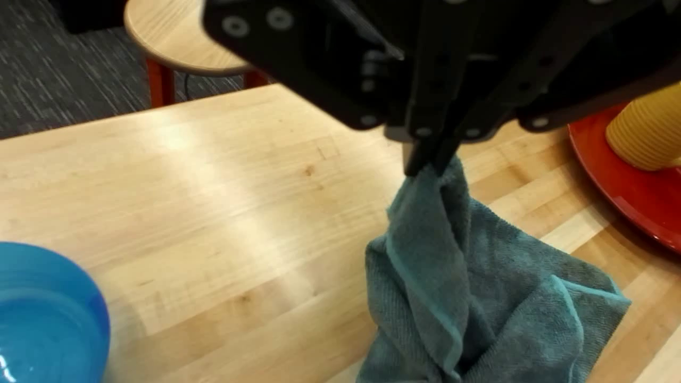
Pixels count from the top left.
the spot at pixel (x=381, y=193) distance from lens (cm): 29
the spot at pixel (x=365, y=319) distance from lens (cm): 24
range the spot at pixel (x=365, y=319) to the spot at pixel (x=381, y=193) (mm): 92
